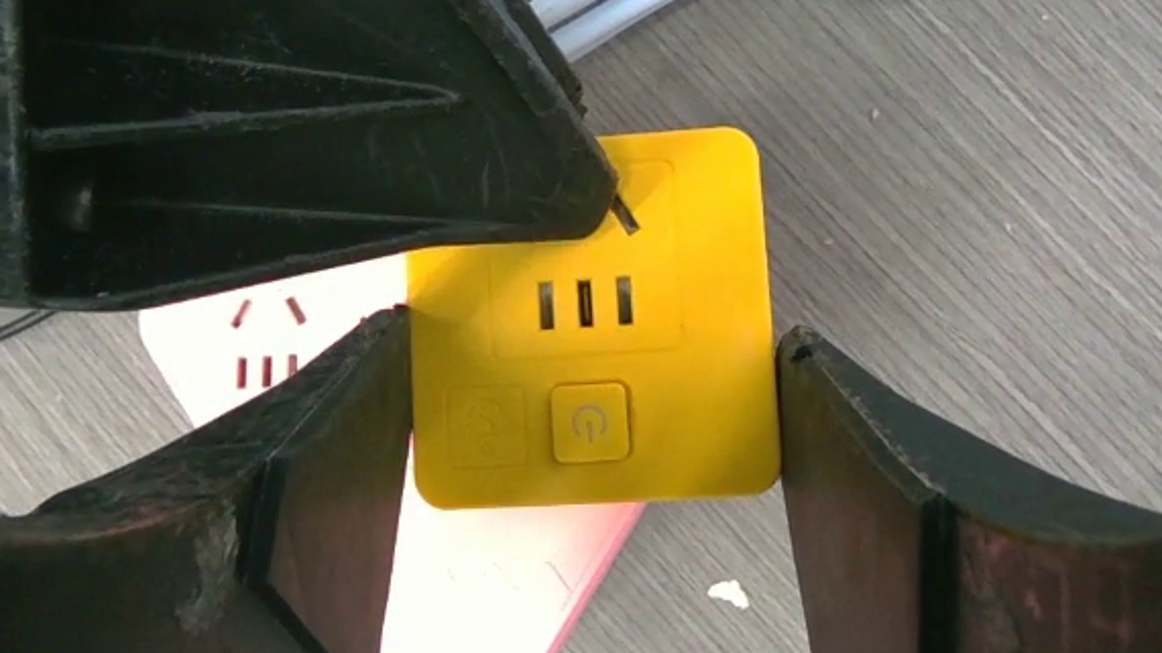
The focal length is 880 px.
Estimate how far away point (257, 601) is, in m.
0.079
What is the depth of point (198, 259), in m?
0.106
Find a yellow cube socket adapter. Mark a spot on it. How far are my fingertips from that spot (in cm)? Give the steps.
Where the fingertips would meet: pixel (598, 346), depth ≈ 14.9 cm
Yellow cube socket adapter: pixel (593, 344), depth ≈ 13.8 cm
Forward = object depth - fingertip depth = 13.8 - 14.9 = -1.1 cm
Right of the fingertips ≈ -0.1 cm
Down from the fingertips ≈ -0.1 cm
Total distance = sqrt(forward^2 + right^2 + down^2) = sqrt((-1.1)^2 + (-0.1)^2 + (-0.1)^2) = 1.1 cm
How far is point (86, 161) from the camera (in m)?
0.099
